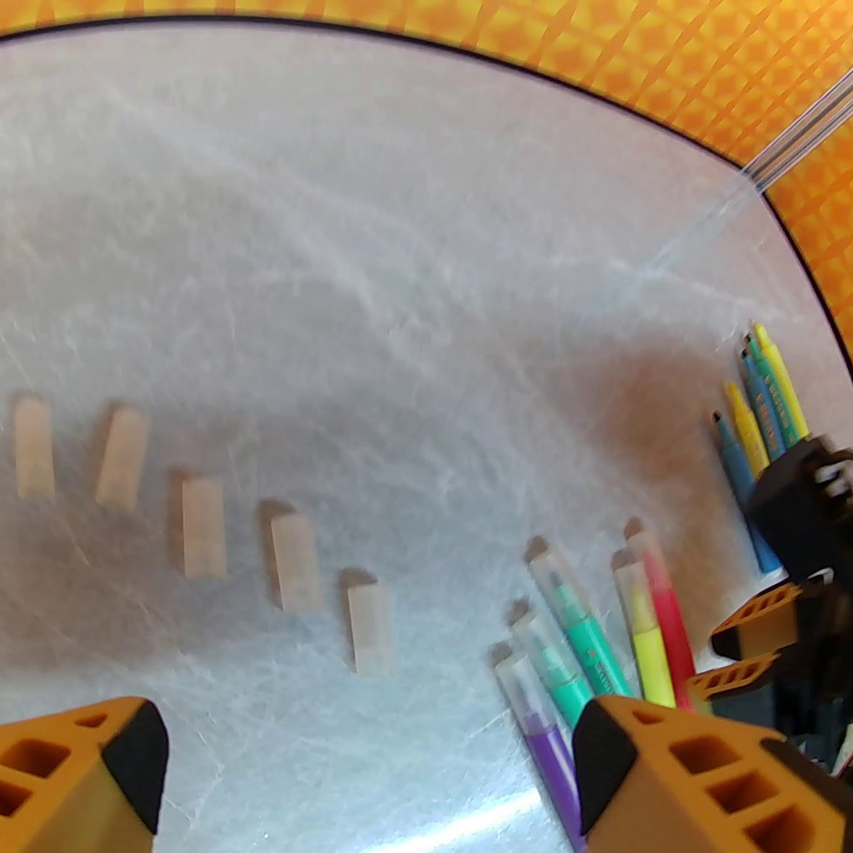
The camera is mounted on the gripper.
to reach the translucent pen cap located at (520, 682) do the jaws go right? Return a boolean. True
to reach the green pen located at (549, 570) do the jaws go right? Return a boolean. True
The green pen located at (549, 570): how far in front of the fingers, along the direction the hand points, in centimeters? About 12.0 cm
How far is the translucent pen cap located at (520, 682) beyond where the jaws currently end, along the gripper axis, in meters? About 0.080 m
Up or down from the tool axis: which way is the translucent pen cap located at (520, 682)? Down
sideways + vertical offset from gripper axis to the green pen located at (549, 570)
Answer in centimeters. 9.6 cm right, 7.3 cm down
